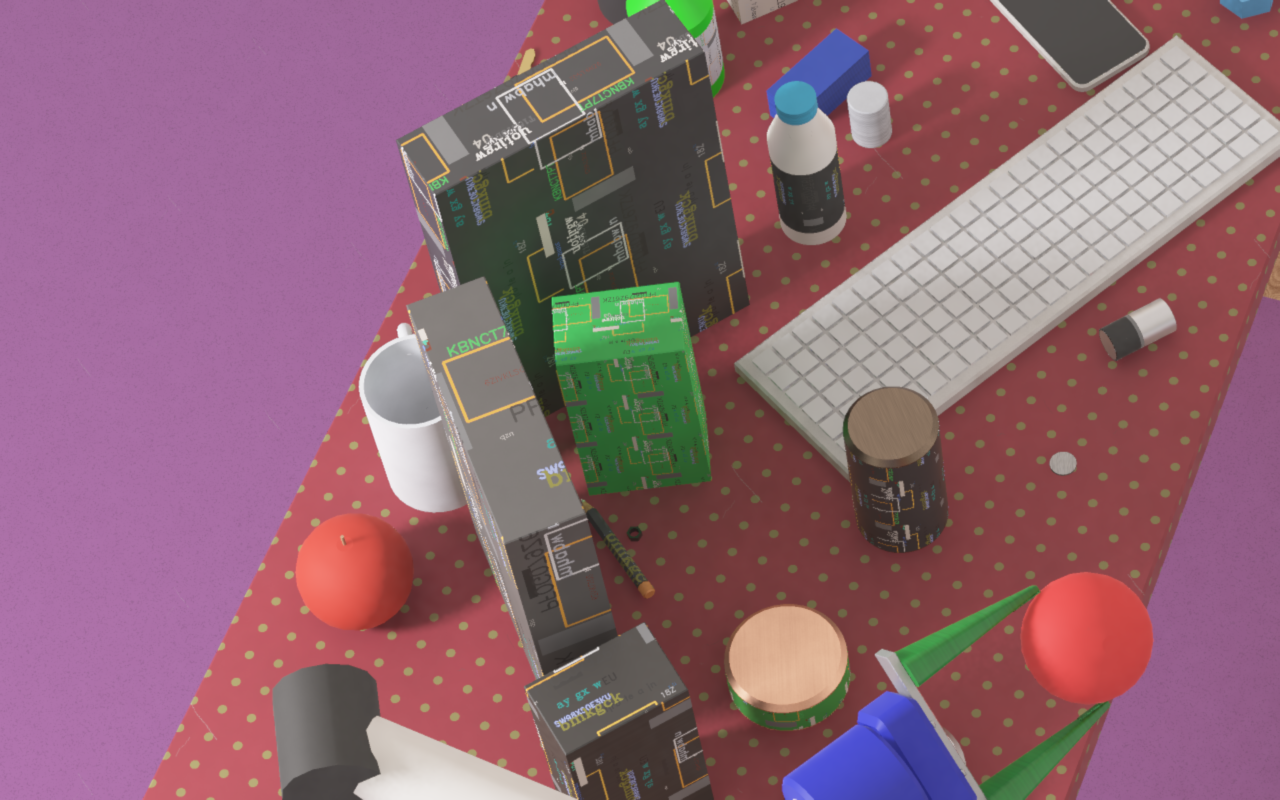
the can located at <896, 469> aperture needed	0.07 metres
width of the bottle located at <805, 167>	0.05 metres
